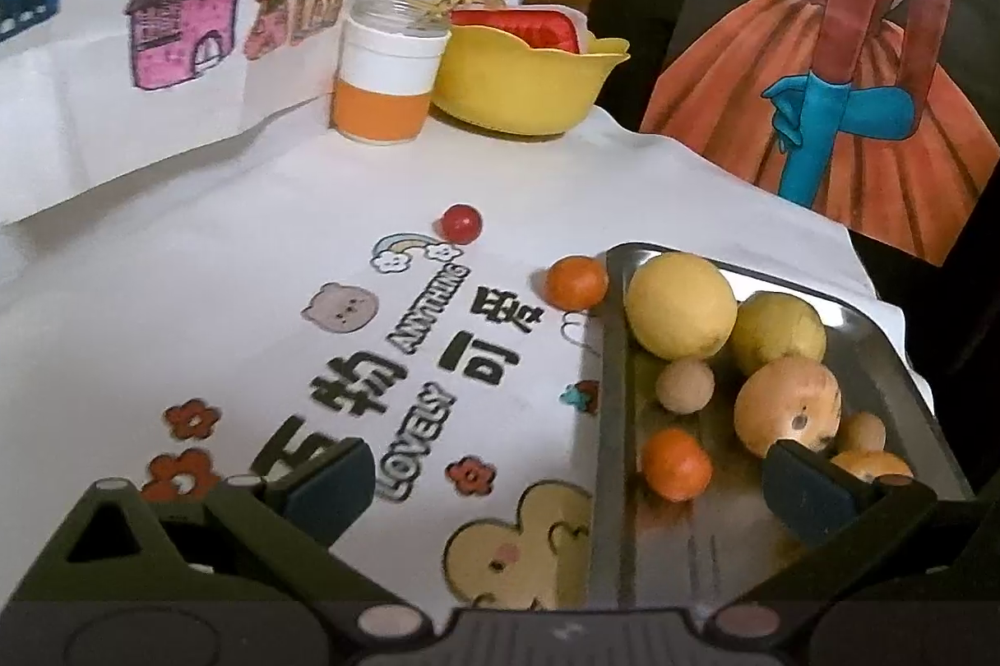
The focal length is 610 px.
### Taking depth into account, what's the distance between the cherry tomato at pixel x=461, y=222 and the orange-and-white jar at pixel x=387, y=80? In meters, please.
roughly 0.153 m

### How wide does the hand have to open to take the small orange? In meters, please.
That'd be about 0.026 m.

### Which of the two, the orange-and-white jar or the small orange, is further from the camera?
Looks like the orange-and-white jar.

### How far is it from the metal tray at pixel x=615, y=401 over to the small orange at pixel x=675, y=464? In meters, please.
The distance is about 0.045 m.

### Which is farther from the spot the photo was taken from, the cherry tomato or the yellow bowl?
The yellow bowl, I'd say.

